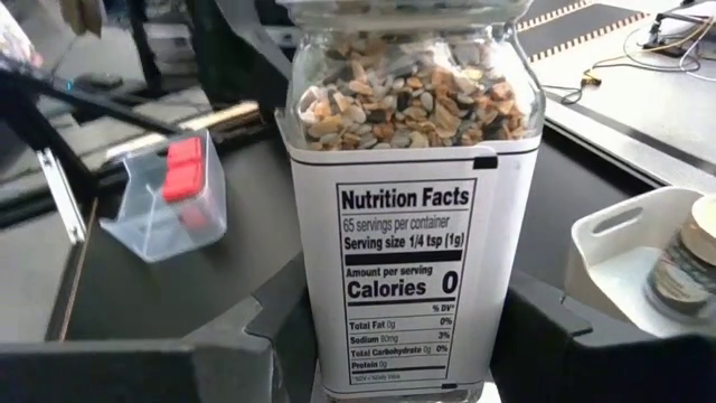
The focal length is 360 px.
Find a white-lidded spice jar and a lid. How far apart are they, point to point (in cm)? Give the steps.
White-lidded spice jar: at (682, 275), depth ≈ 29.7 cm
Lid: at (699, 227), depth ≈ 27.2 cm
Difference in the image plane ≈ 4.3 cm
Depth difference = 29.7 − 27.2 = 2.5 cm
Total distance = √(difference in the image plane² + depth difference²) = √(4.3² + 2.5²) = 5.0 cm
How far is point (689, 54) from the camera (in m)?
2.269
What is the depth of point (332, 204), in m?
0.066
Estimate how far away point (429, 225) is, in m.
0.068
